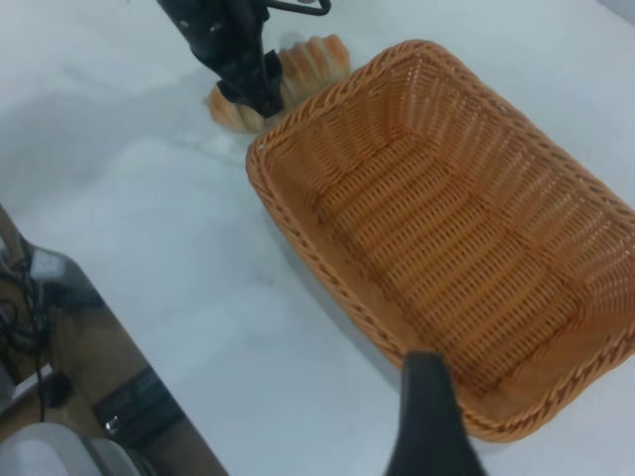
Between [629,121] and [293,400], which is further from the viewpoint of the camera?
[629,121]

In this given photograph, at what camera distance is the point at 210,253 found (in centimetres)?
53.3

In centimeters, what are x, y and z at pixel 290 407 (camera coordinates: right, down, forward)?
(-1.8, 12.9, 47.6)

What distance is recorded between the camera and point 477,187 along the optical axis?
1.721 feet

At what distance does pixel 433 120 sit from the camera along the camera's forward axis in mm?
531

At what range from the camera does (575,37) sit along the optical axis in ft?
1.94

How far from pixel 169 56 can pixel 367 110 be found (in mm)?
237

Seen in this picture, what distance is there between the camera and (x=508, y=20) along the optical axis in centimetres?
60.5

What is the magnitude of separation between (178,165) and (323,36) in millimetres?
199

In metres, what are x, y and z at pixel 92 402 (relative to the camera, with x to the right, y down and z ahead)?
(-0.474, 0.345, 1.313)

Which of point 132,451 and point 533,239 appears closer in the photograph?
point 533,239

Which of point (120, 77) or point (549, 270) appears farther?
point (120, 77)

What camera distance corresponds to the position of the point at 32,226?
0.56 m

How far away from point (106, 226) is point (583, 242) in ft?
1.32

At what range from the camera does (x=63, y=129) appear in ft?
1.96

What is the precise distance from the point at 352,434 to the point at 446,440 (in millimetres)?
391

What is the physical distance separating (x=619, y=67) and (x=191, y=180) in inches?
16.36

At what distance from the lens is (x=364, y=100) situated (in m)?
0.50

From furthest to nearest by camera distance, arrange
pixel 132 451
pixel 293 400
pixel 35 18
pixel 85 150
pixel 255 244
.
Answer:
pixel 132 451
pixel 35 18
pixel 85 150
pixel 255 244
pixel 293 400

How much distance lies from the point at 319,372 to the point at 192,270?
0.14 metres

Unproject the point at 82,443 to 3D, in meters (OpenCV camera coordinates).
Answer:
(-0.297, 0.260, 0.787)

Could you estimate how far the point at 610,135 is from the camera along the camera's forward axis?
546 mm

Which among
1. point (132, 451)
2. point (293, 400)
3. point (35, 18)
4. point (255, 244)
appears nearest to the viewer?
point (293, 400)
